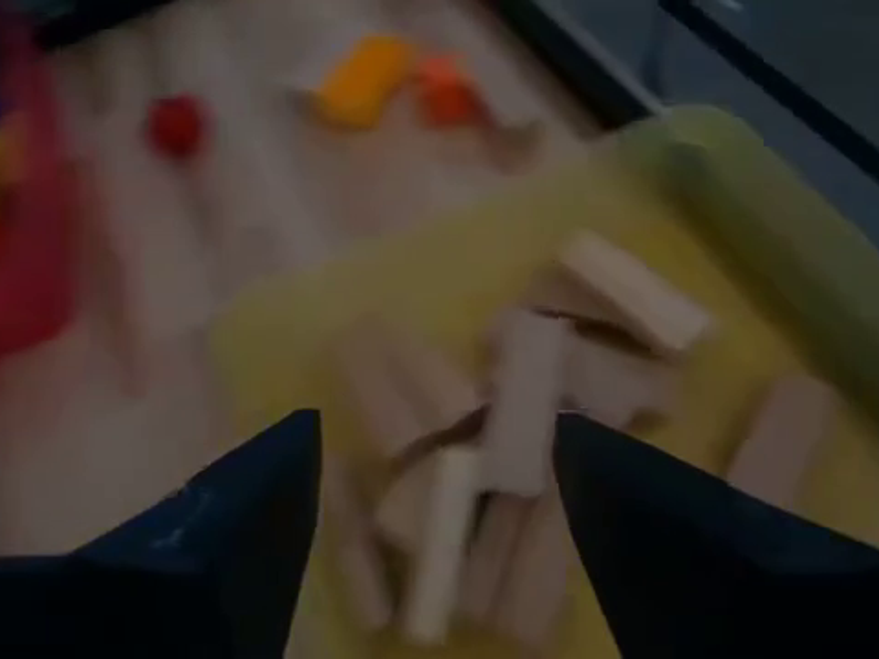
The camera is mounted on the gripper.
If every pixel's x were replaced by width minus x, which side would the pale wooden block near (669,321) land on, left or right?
left
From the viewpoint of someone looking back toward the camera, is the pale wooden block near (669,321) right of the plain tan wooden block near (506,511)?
no
